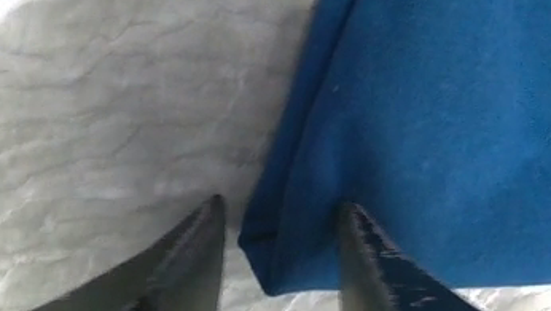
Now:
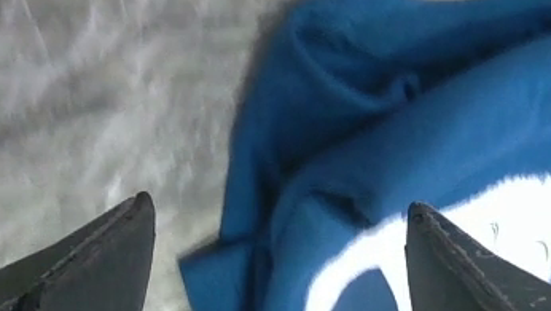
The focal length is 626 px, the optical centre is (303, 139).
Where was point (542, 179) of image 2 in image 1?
out of view
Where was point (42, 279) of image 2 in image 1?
on the gripper
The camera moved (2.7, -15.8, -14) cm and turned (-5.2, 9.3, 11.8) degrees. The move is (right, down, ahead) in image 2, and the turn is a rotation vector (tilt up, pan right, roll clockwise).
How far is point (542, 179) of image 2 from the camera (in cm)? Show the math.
Same point in image 1: out of view, so can't triangulate
Depth ≈ 30.4 cm
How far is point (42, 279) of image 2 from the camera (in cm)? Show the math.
Same point in image 1: it moves with the camera, so can't triangulate
Depth ≈ 9.3 cm
